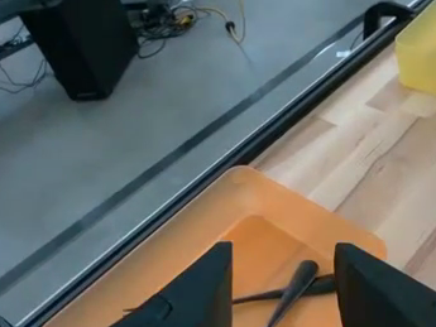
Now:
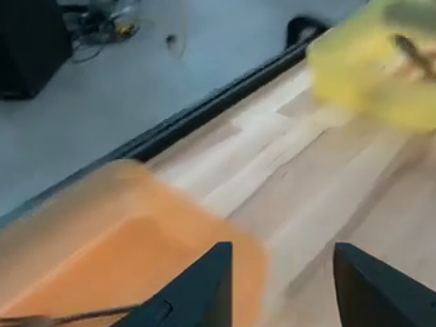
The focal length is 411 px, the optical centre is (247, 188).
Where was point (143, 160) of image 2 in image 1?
[248, 162]
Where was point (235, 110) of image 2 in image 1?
[326, 105]
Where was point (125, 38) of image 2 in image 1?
[186, 29]
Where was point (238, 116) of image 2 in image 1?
[329, 111]
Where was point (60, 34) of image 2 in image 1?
[127, 34]
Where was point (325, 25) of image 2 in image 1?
[405, 11]
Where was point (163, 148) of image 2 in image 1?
[263, 148]
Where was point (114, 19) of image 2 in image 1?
[173, 11]
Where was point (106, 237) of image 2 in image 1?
[227, 234]
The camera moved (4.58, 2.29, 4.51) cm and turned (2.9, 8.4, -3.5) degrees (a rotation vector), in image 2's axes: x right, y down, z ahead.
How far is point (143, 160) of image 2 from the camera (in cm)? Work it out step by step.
Match in image 1: (248, 162)
Lens distortion: small
Without the rotation = (248, 162) rotated by (-2.9, -8.4, 3.5) degrees = (188, 181)
Parallax in x = 188 - 143 = 45 px
Pixels from centre = 188 - 247 = -59 px
Depth = (focal length * move right - pixels from centre * move ahead) / parallax = (411 * 4.58 - (-59) * 4.51) / 45 = (1882.38 - (-266.09)) / 45 = 2148.47 / 45 = 47.7 cm
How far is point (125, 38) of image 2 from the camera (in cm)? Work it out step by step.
Match in image 1: (186, 29)
Lens distortion: small
Without the rotation = (186, 29) rotated by (-2.9, -8.4, 3.5) degrees = (134, 43)
Parallax in x = 134 - 125 = 9 px, too small to triangulate
Estimated depth ≈ 280.0 cm
